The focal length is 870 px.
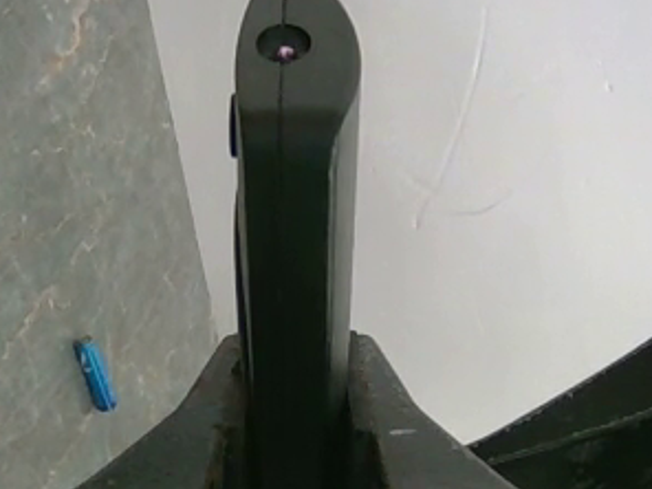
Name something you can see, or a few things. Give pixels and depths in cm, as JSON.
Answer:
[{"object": "remote", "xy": [296, 205], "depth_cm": 9.0}]

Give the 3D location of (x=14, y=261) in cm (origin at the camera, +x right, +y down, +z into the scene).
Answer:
(-14.6, 0.8, 40.3)

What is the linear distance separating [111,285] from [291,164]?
45.4cm

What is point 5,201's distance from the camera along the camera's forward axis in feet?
1.329

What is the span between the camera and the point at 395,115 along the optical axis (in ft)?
2.472

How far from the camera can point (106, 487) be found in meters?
0.084

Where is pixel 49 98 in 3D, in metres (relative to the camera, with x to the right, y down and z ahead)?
(-0.154, -0.081, 0.477)

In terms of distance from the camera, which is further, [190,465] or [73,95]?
[73,95]

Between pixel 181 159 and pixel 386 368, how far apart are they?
647mm

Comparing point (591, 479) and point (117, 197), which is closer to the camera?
point (591, 479)

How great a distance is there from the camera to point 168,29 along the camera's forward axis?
0.743m

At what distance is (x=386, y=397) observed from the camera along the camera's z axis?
0.370 ft

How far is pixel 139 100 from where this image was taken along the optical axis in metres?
0.646

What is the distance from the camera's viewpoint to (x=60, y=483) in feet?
1.347

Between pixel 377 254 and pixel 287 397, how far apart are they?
0.675 m

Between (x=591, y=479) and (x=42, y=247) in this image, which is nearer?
(x=591, y=479)

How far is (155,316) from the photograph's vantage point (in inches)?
23.38

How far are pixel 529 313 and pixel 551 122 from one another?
0.564ft
